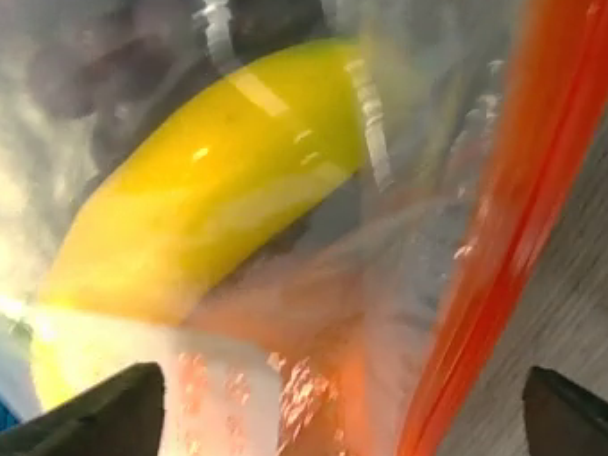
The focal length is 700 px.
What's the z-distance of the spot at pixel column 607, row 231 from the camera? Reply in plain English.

The spot at pixel column 607, row 231 is at a depth of 16.1 cm.

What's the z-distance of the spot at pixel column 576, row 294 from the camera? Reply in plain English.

The spot at pixel column 576, row 294 is at a depth of 17.1 cm.

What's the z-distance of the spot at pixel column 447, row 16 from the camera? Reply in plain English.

The spot at pixel column 447, row 16 is at a depth of 15.8 cm.

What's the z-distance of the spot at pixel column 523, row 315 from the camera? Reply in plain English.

The spot at pixel column 523, row 315 is at a depth of 18.6 cm.

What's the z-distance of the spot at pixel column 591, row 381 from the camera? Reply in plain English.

The spot at pixel column 591, row 381 is at a depth of 17.4 cm.

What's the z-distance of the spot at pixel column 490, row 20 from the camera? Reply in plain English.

The spot at pixel column 490, row 20 is at a depth of 15.5 cm.

